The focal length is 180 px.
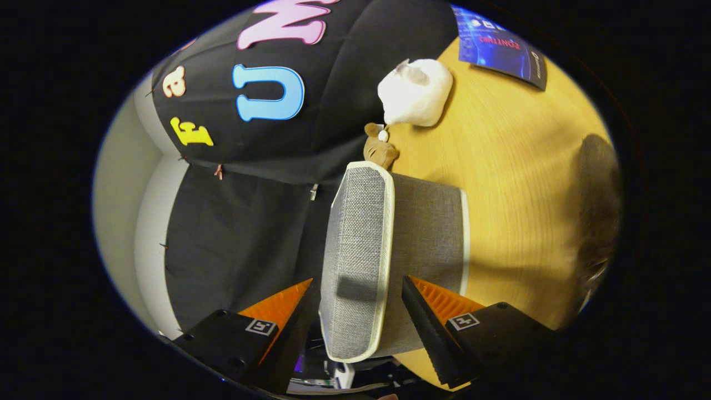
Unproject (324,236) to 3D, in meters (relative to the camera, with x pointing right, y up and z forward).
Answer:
(-0.204, -0.190, 0.989)

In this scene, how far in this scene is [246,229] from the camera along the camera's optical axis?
0.930 m

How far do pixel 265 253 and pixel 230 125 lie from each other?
0.814 meters

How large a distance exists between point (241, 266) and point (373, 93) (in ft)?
3.841

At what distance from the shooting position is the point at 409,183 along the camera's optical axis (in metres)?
0.207

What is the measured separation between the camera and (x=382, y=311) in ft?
0.447

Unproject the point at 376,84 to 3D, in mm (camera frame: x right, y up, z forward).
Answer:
(51, 460, 462)

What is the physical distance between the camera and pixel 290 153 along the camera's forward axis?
0.895 metres

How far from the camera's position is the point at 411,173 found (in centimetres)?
42.0

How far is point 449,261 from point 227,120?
1.010 metres

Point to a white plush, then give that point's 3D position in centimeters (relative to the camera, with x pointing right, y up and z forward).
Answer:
(416, 93), at (9.4, 21.9, 23.8)

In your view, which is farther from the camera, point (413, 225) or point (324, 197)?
point (324, 197)

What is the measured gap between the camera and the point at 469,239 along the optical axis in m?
0.219

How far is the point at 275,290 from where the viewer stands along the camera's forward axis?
2.761ft

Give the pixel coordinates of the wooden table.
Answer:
[516,183]

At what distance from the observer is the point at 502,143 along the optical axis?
0.166 metres

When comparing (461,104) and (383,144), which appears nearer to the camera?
(461,104)

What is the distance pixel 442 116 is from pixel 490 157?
6.38 inches

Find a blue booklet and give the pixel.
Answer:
[500, 50]

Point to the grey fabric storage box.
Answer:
(383, 261)

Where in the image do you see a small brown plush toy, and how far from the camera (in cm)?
[380, 149], 50.0 cm

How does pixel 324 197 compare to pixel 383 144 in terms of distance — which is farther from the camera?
pixel 324 197
